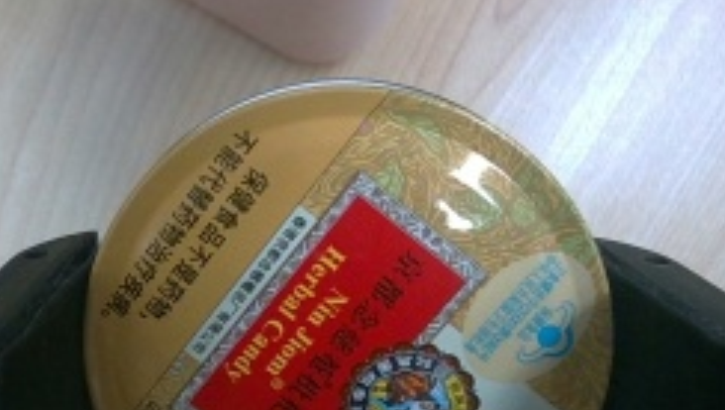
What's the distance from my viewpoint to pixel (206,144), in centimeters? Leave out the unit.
7.8
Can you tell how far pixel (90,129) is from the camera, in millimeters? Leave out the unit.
209
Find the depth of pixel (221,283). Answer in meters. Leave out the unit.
0.079
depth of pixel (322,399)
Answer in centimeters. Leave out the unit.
8.1
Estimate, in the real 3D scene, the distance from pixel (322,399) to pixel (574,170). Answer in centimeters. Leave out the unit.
16.2
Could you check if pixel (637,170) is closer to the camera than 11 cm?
No.
